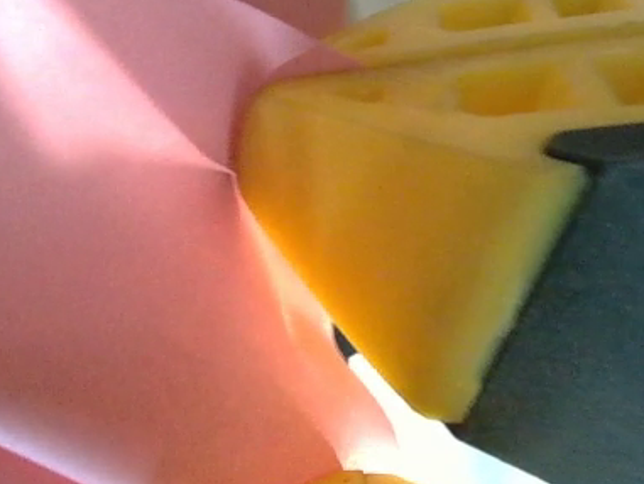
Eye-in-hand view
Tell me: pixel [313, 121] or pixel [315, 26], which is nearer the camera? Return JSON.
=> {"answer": "pixel [313, 121]"}
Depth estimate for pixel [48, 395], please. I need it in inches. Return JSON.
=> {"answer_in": 2.6}
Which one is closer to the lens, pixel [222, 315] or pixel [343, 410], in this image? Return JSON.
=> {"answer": "pixel [222, 315]"}
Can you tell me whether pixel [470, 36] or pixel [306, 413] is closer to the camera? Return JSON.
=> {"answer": "pixel [470, 36]"}
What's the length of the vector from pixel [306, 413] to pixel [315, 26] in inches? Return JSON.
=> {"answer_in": 2.1}
